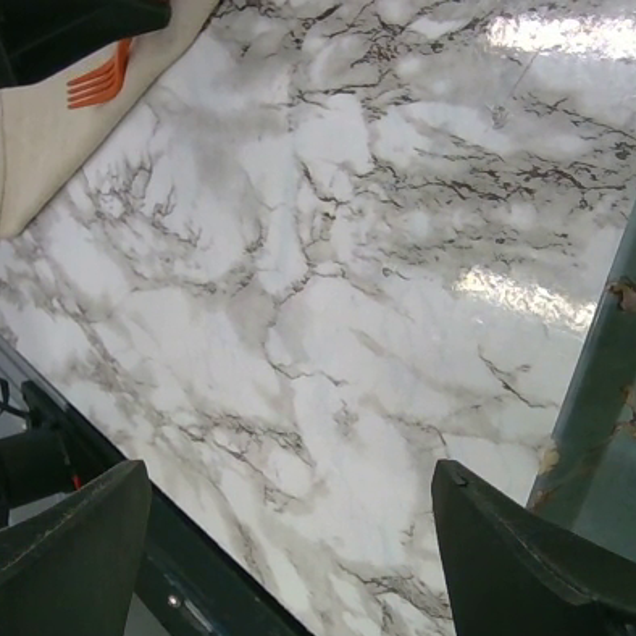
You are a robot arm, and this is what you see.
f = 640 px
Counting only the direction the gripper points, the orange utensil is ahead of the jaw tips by 28.3cm.
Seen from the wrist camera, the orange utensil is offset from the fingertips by 11.6cm to the left.
